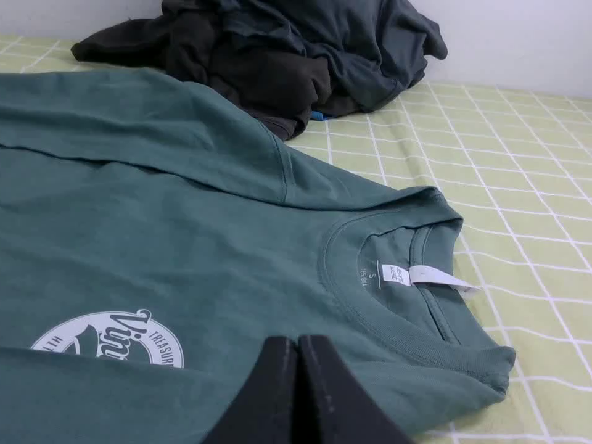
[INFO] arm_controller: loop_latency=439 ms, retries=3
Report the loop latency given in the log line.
The loop latency is 439 ms.
Depth reading at the spot at pixel (60, 156)? A rough figure will do.
Maybe 46 cm.
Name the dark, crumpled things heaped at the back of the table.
They are a pile of dark cloth or clothing.
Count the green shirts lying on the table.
There is one green shirt.
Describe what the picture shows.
A dark green shirt with a round white print lies on a pale gridded surface, with a pile of dark fabric behind it and a black gripper at the bottom edge.
depth from camera for the spot at (428, 277)
A rough figure will do.
The camera is 38 cm from the spot at (428, 277).
